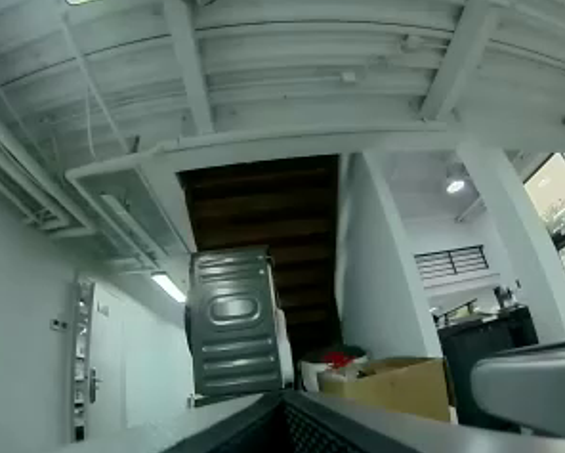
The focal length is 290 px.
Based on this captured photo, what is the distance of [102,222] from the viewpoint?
7.623 ft

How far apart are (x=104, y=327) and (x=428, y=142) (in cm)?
347.5

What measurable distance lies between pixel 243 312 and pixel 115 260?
2142 millimetres

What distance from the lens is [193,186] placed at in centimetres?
218.8

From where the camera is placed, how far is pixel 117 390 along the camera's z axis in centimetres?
256.0

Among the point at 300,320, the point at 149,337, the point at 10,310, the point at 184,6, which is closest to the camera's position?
the point at 184,6

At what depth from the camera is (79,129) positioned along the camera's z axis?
171.5 cm

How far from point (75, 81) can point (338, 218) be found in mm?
2196

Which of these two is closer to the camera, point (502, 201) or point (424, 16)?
point (424, 16)

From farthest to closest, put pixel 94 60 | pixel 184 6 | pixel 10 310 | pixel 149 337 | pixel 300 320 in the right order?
pixel 149 337 > pixel 300 320 > pixel 10 310 > pixel 94 60 > pixel 184 6

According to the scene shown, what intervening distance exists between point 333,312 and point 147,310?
2663 mm

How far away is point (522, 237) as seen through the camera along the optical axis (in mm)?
1591

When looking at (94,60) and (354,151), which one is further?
(354,151)

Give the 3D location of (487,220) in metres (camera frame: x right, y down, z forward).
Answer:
(5.327, -0.240, 6.655)

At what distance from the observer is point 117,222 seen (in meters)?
2.30

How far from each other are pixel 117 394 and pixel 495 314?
357.1 centimetres

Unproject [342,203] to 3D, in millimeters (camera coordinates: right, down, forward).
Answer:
(529, -206, 2517)

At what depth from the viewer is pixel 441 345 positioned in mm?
1468

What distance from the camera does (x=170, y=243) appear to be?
3.15 meters

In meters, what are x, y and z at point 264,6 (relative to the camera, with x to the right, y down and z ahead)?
(-0.086, -1.176, 1.355)

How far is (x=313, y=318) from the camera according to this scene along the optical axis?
9.823ft

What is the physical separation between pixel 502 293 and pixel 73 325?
12.876 feet

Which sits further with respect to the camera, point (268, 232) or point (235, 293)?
point (268, 232)
